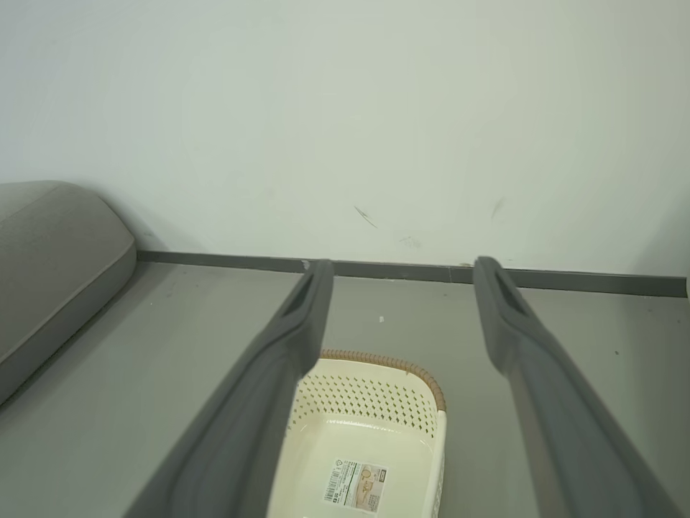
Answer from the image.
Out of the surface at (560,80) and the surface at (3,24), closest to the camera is the surface at (560,80).
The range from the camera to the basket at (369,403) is 51.6 centimeters.
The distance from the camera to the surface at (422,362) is 58.7 centimeters.
